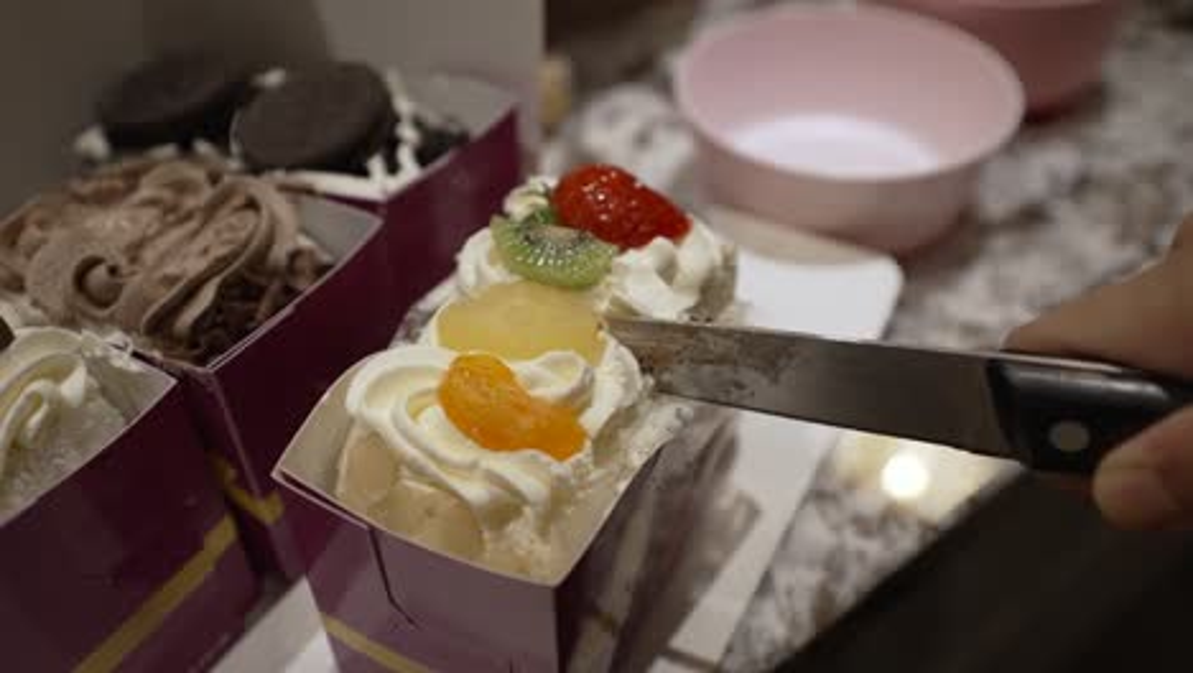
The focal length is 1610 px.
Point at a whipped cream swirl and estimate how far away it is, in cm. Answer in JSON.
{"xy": [480, 467], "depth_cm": 32.0}
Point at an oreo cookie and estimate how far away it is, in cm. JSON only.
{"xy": [317, 121], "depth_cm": 41.5}
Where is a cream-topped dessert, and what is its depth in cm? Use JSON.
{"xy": [526, 381], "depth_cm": 33.4}
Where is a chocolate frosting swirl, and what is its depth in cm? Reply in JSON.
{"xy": [161, 256], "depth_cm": 36.8}
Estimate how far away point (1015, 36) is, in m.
0.519
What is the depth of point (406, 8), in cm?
44.2
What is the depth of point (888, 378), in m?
0.330
